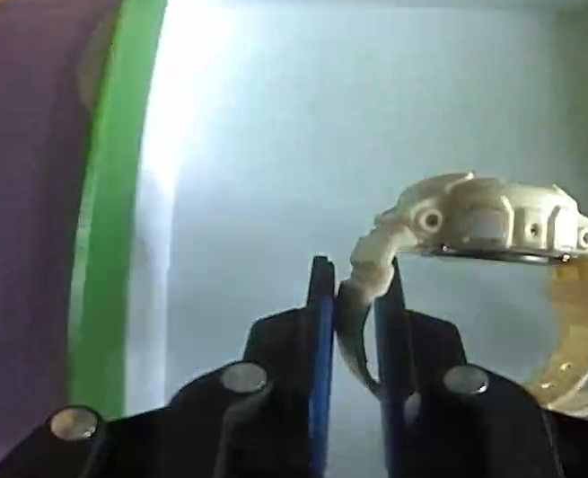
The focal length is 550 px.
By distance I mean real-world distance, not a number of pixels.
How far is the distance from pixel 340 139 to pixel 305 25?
0.177ft

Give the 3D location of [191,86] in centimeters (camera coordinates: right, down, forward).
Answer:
(-4.0, -5.8, 20.6)

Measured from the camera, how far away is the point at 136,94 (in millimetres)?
152

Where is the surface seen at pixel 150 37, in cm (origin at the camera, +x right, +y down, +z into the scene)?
(-4.6, -6.1, 16.0)

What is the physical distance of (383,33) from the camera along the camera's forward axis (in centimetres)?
21.3

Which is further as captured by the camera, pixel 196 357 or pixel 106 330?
pixel 196 357

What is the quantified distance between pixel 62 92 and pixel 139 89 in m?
0.08

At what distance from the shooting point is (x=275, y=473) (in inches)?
3.00

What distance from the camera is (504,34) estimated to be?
0.21 meters

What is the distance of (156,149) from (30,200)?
2.58 inches

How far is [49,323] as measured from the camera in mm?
187

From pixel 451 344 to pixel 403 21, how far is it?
16.3 centimetres

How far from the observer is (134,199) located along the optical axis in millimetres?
154

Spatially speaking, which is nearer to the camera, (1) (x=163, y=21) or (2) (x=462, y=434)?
(2) (x=462, y=434)

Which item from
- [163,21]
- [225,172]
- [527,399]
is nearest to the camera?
[527,399]

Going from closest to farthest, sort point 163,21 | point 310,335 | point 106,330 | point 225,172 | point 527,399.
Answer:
1. point 527,399
2. point 310,335
3. point 106,330
4. point 163,21
5. point 225,172

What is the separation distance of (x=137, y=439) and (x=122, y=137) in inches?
3.41

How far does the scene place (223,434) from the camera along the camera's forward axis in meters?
0.07

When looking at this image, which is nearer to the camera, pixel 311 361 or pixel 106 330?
pixel 311 361

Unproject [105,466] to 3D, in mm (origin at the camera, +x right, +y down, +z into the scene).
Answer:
(-28, 35, 74)

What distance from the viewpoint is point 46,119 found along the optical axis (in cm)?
20.8

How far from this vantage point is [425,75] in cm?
20.7

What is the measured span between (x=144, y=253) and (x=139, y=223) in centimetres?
1.1
